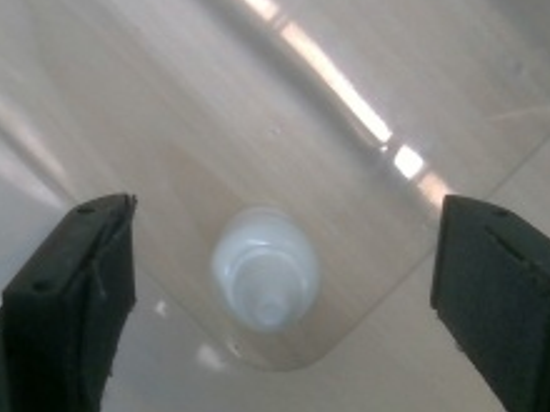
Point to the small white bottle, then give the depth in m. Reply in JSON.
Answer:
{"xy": [266, 268], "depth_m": 0.207}

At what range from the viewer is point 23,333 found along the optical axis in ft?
0.23

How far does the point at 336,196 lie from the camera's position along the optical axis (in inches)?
8.13

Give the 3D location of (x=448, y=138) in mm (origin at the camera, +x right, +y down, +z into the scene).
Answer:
(65, -25, 208)

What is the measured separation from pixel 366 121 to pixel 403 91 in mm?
18

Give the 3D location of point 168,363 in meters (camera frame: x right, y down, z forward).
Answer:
(-0.041, 0.060, 0.207)

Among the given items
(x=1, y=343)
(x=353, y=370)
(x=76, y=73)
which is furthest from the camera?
(x=353, y=370)

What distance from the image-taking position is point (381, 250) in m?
0.21

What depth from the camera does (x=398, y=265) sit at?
0.695ft

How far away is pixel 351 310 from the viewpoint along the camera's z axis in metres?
0.21

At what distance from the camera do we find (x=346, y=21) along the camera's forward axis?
0.20m

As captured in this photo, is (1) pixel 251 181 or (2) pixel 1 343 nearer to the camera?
(2) pixel 1 343

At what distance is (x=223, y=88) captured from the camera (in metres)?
0.20

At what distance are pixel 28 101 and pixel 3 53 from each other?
0.063ft

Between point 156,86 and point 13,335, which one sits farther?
point 156,86

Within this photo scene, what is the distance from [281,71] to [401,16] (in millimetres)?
48

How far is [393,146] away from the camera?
0.21m

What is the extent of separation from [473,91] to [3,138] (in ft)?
0.57
